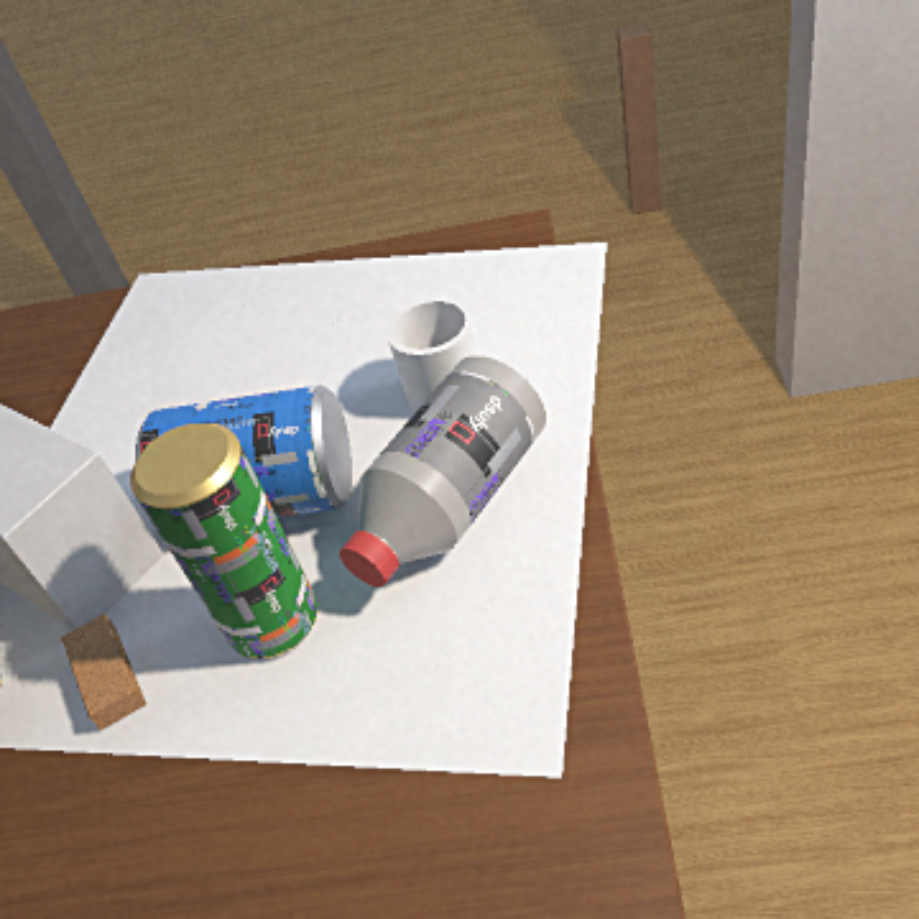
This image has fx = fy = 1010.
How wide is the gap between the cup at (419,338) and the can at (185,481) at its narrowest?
0.14 m.
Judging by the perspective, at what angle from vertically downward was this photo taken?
45 degrees.
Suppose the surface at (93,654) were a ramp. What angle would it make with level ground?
0 degrees.
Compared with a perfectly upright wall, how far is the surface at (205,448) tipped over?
90 degrees.
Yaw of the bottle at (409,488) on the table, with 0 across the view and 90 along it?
57 degrees.
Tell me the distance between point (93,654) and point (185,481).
0.15 m.
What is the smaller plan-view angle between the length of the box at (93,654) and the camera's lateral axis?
60 degrees.
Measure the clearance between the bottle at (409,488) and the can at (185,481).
0.02 m.
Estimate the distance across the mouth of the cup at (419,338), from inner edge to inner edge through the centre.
0.05 m.
